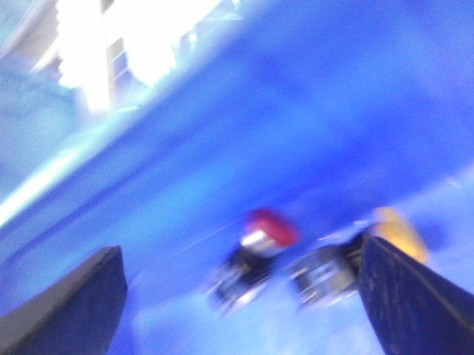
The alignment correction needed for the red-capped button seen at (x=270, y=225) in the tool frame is 2.3 centimeters to the right and 6.4 centimeters down.
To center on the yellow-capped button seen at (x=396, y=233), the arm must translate right.
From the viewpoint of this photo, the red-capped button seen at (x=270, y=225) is 27.1 centimeters away.
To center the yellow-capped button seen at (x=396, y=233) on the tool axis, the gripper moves 9.9 centimeters to the right and 5.0 centimeters down.
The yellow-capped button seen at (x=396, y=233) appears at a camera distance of 23.4 centimeters.
